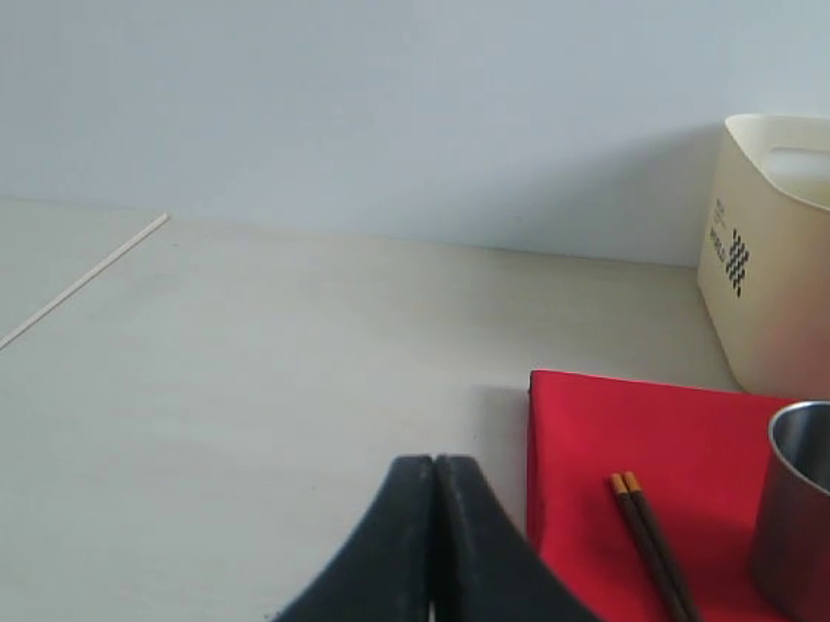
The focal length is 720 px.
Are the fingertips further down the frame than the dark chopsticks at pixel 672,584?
no

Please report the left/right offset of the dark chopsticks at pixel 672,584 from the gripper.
right by 10.8 centimeters

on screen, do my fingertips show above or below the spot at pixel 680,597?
above

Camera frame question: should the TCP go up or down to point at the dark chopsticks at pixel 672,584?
down

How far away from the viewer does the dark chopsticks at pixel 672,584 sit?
approx. 33.2 centimeters

